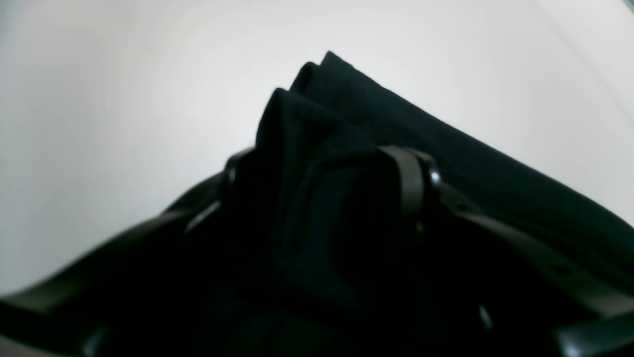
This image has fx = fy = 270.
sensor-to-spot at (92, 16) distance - 143mm
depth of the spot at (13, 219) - 114mm
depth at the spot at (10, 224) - 113mm
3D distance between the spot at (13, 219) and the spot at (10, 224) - 2mm
